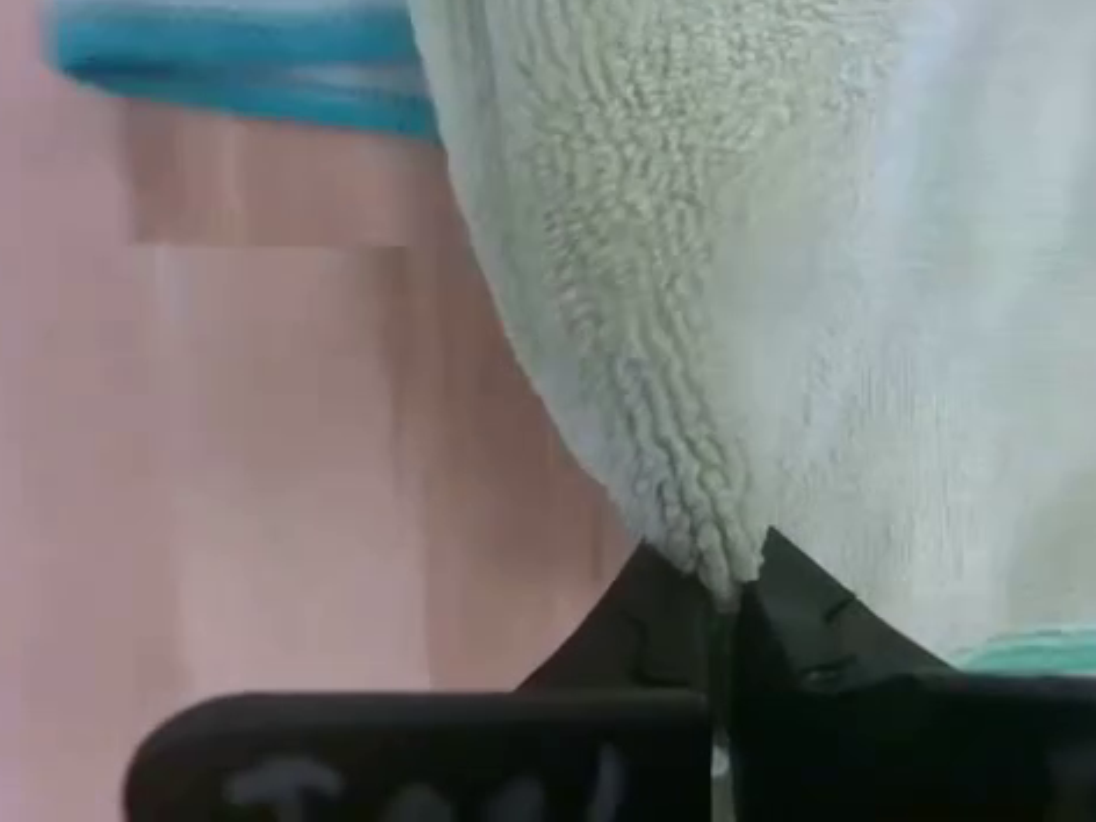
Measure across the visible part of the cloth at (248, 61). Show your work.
Real size ≈ 5.4 cm
Opposite edges: (52, 61), (416, 61)
Apparent size = 416 - 52 = 364 px
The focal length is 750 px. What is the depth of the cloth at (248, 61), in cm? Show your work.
Depth = focal length * real size / apparent size = 750 * 5.4 / 364 = 11.1 cm
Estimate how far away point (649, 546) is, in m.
0.09
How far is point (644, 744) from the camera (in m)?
0.04
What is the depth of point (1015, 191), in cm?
14.7
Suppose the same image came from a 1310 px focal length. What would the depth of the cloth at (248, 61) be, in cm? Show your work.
Depth = focal length * real size / apparent size = 1310 * 5.4 / 364 = 19.4 cm
